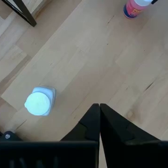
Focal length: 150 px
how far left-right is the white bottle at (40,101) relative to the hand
About 0.083 m left.
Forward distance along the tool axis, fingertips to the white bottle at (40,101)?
0.127 m forward.
